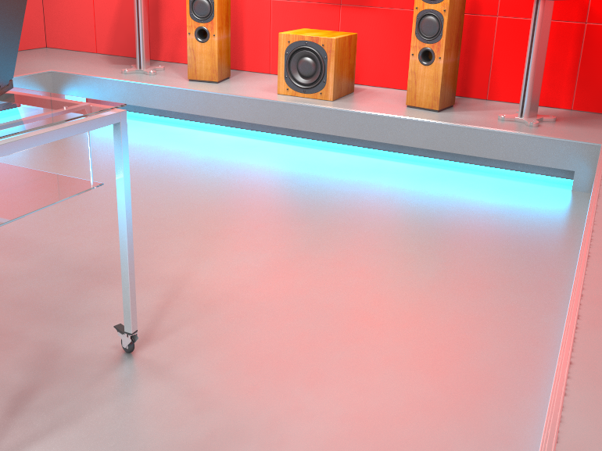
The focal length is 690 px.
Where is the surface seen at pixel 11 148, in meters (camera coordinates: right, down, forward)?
(-0.57, -0.15, 1.38)

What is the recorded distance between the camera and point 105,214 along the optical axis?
288 centimetres

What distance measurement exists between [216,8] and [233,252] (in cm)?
218

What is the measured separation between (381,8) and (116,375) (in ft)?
10.4

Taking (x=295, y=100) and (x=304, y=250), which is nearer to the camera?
(x=304, y=250)

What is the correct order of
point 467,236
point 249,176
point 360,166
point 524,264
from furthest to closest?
1. point 360,166
2. point 249,176
3. point 467,236
4. point 524,264

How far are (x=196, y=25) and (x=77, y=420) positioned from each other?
10.2 feet

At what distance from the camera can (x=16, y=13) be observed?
162 cm

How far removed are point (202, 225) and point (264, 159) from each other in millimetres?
1000

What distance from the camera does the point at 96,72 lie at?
458cm

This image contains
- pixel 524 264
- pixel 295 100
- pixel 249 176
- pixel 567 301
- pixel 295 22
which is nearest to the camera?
pixel 567 301

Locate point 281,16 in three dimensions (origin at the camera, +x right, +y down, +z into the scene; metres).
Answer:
(-0.13, -1.40, 4.60)

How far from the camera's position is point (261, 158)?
3728 millimetres

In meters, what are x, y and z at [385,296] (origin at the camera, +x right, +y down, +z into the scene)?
(0.28, 0.23, 2.28)

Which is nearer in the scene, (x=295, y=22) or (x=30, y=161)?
(x=30, y=161)

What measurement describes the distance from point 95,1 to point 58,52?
1.62 ft

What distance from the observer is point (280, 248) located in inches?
103

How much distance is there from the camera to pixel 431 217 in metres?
2.97

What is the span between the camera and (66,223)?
278 cm

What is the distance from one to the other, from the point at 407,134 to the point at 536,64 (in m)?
0.76

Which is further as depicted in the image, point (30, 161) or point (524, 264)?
point (30, 161)

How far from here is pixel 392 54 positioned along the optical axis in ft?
14.3

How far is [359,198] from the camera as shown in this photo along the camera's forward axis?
3.17 meters
